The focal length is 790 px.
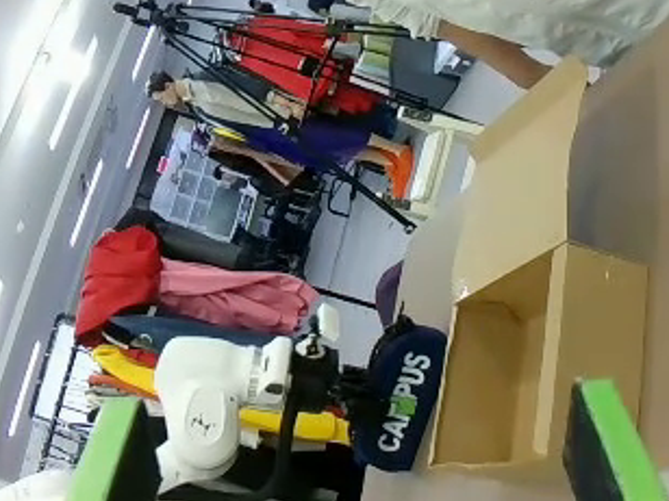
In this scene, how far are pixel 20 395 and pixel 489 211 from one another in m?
6.10

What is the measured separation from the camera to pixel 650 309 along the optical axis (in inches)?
24.61

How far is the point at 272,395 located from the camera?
1029mm

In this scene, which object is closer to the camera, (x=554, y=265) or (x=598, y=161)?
(x=554, y=265)

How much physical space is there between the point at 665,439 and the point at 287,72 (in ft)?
12.79

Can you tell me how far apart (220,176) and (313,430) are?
382.9cm

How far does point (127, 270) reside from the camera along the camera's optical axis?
2283 millimetres

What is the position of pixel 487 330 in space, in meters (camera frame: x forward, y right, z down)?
(0.831, 0.163, 0.087)

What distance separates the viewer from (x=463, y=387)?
2.627 ft

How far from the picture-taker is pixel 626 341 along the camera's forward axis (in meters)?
0.60

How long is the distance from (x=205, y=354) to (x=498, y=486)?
17.23 inches

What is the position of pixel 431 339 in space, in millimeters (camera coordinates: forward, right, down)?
(1053, 130, 121)

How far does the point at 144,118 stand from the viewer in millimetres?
5715

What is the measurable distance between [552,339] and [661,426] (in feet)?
0.37

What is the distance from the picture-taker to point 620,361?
0.60 meters

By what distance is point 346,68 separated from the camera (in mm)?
4012

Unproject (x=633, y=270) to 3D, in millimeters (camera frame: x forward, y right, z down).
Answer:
(634, 252, 20)

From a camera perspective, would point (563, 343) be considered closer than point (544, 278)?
Yes

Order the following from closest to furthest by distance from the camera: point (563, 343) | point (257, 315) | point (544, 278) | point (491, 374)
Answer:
point (563, 343), point (544, 278), point (491, 374), point (257, 315)

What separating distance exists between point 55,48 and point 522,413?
15.571 feet

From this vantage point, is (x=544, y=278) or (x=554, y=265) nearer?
(x=554, y=265)

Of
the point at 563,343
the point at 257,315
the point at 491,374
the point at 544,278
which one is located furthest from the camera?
the point at 257,315

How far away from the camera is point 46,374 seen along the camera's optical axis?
20.205 feet
